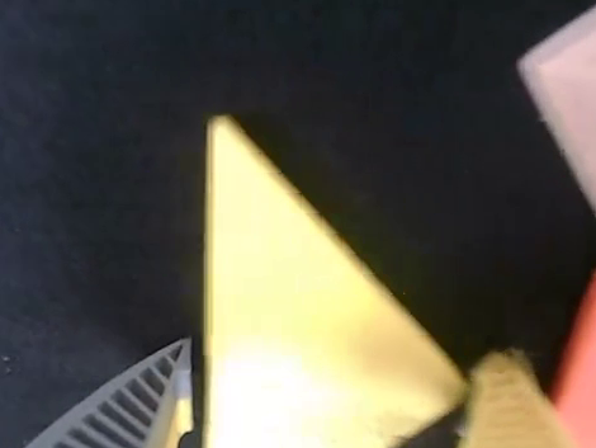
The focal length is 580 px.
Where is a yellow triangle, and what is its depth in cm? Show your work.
Pixel: (323, 372)
Edges: (206, 342), (434, 344)
Span in the image = √((434 − 206)² + (344 − 342)²) = 228 px
Real span ≈ 4.2 cm
Depth = focal length × real span ÷ span in the image = 580 × 4.2 ÷ 228 = 10.7 cm
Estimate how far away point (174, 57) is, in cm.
8.8
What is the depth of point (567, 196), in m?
0.094
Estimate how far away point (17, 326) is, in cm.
10.8
